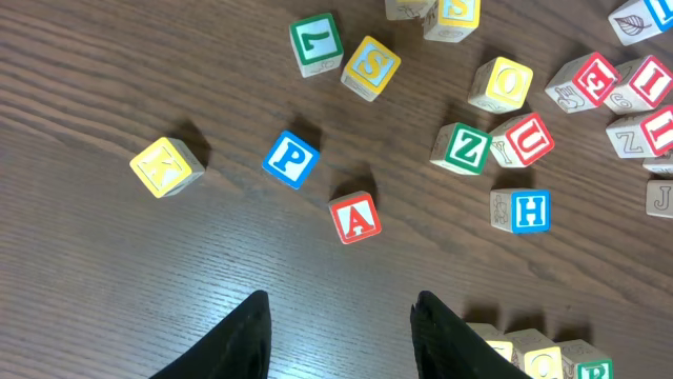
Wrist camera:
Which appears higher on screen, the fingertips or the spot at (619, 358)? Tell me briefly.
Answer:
The fingertips are higher in the picture.
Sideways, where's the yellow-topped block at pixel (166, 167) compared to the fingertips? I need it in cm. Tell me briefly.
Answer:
That's 11.4 centimeters left.
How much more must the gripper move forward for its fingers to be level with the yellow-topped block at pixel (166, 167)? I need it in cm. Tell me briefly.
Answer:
About 13.8 centimeters, forward only.
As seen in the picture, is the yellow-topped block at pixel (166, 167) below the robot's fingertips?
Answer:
No.
